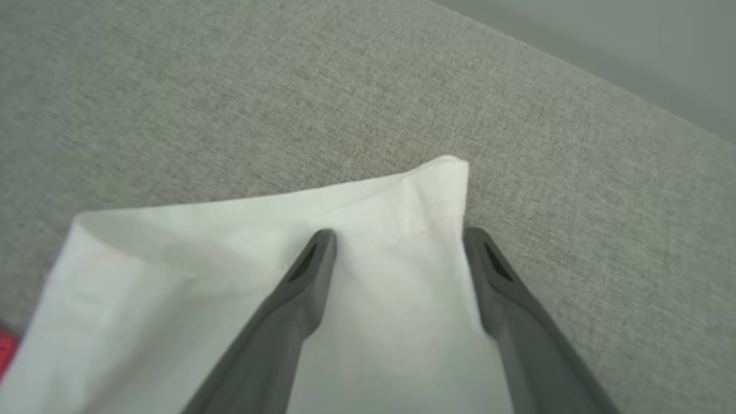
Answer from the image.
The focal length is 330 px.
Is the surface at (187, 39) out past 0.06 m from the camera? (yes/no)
yes
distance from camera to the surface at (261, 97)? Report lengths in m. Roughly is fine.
Maybe 0.12 m.
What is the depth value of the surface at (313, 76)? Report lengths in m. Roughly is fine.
Looks like 0.12 m.
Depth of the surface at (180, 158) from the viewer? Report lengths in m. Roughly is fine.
0.11 m.
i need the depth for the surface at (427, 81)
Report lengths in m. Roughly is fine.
It's roughly 0.13 m from the lens.
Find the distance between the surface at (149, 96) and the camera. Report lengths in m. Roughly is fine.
Roughly 0.12 m.
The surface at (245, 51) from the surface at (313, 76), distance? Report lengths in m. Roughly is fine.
Estimated: 0.03 m.
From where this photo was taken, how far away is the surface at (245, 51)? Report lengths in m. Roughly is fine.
Close to 0.12 m.
